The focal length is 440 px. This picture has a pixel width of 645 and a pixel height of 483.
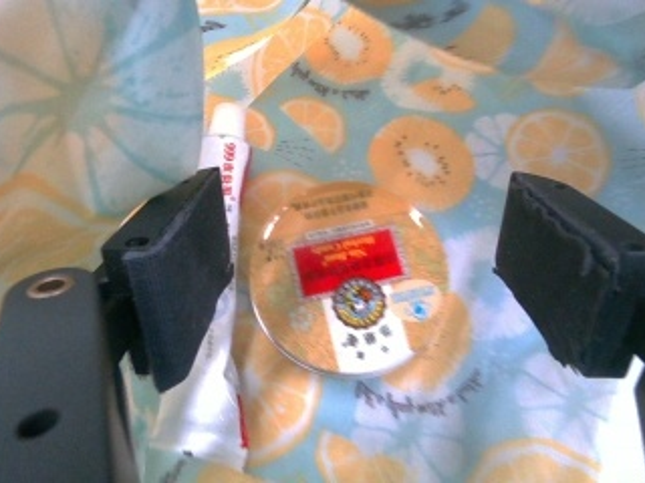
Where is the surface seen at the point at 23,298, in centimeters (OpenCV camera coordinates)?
(-4.7, 0.9, 7.0)

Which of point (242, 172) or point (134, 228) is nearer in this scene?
point (134, 228)

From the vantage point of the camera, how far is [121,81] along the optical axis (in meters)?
0.08

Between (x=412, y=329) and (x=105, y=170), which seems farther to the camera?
(x=412, y=329)

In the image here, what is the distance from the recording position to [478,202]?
0.19 meters

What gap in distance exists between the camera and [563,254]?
8.7cm

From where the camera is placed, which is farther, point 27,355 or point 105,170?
point 105,170

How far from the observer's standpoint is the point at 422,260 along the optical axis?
15.5 cm

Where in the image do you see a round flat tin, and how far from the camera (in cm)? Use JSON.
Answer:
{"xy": [347, 290], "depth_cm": 14.9}

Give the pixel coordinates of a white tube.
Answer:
(226, 166)

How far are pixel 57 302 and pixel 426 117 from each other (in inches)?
6.91

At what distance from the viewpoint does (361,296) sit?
14.9 cm

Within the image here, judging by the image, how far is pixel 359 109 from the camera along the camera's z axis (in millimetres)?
203

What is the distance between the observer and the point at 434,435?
0.511 feet

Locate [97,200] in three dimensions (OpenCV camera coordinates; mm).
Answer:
(-47, -9, 93)

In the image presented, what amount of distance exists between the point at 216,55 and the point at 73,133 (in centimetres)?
13.6

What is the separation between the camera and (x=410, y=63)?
21.3 cm

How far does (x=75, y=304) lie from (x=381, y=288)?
101 mm

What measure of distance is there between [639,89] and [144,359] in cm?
23.0
